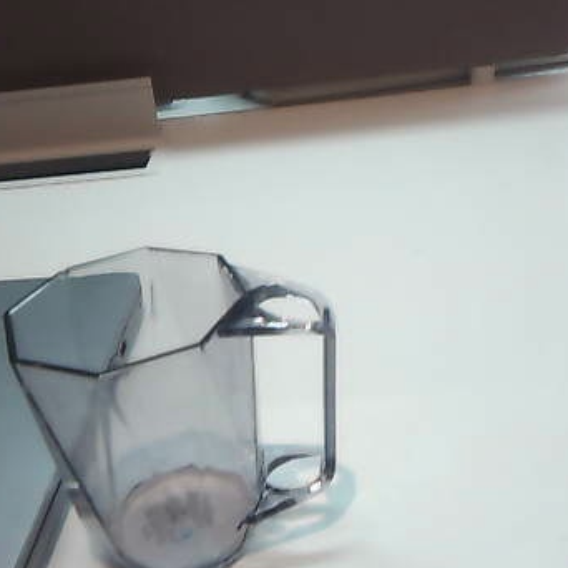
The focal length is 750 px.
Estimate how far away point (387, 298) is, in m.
0.433
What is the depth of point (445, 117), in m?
0.686
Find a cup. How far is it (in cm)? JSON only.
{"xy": [193, 464], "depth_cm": 25.2}
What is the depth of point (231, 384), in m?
0.247
